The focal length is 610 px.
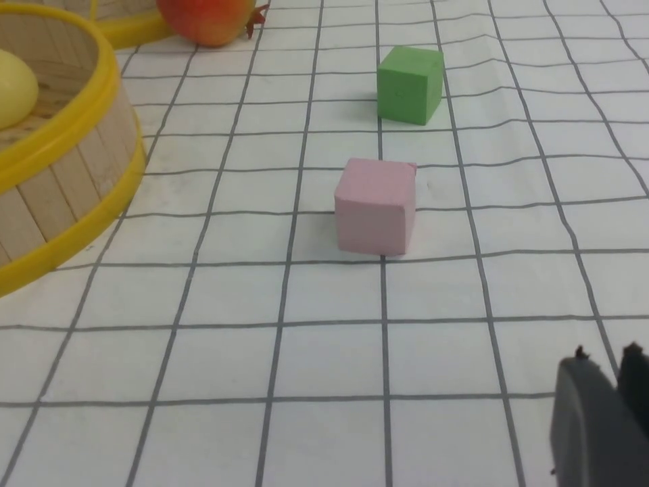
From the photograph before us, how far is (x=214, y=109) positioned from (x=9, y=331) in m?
0.20

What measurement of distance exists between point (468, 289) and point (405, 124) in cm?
15.0

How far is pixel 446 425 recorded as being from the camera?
235 millimetres

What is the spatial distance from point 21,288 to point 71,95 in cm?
14.4

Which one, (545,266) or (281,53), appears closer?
(545,266)

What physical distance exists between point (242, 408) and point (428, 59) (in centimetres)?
24.7

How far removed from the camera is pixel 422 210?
0.33 meters

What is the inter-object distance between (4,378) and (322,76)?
28.8 centimetres

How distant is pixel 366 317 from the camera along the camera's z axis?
0.28 metres

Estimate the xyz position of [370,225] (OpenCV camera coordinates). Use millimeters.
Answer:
(22, -9, 298)

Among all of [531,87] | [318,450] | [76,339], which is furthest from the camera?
[531,87]

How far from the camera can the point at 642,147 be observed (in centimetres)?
35.3

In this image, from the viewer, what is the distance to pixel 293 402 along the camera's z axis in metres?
0.25

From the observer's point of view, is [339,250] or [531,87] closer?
[339,250]

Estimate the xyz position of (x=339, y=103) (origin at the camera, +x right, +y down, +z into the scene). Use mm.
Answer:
(10, -96, 422)

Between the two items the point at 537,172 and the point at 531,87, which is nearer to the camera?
the point at 537,172

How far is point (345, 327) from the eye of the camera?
276mm

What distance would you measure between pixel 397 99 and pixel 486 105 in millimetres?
63

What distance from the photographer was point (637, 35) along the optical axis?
454 mm

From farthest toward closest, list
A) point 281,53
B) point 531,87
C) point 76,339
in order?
point 281,53 → point 531,87 → point 76,339

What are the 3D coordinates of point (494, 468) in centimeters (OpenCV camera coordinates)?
(6.2, 8.2, 22.0)

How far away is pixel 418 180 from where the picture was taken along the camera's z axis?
1.151 feet

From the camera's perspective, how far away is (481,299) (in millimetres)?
280
